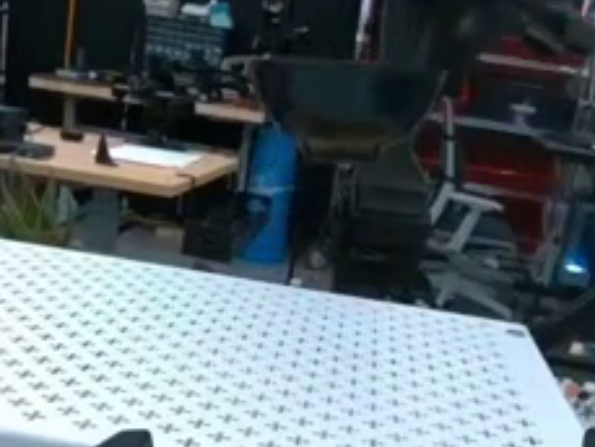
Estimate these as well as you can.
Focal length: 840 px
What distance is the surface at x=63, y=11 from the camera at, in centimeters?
366.4 centimeters
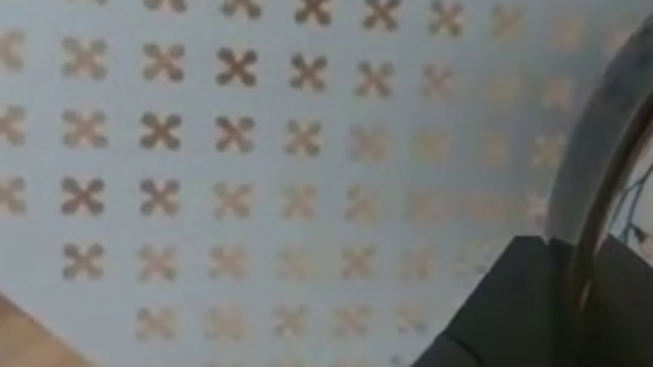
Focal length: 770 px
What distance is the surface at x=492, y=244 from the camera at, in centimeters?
14.9 centimeters
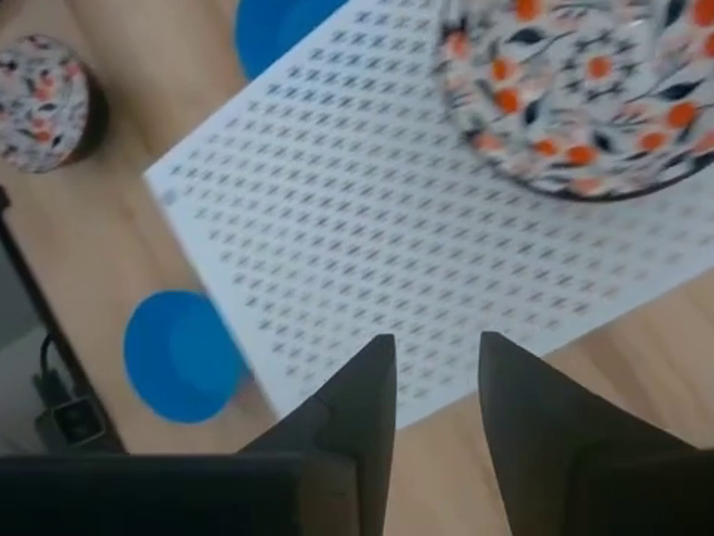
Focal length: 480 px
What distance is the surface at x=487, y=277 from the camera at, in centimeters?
25.1 centimeters
